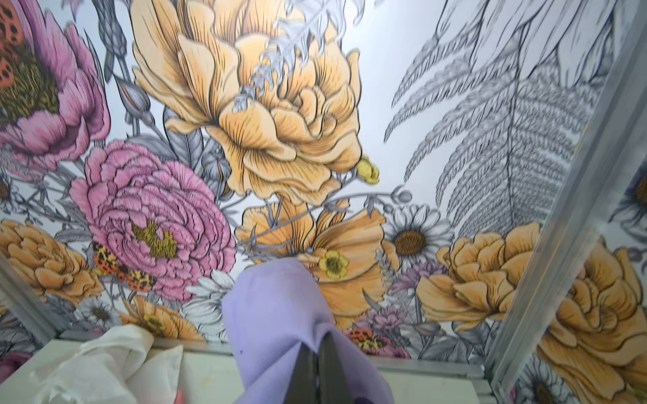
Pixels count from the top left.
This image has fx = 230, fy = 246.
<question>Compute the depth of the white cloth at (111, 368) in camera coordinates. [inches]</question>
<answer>18.1 in</answer>
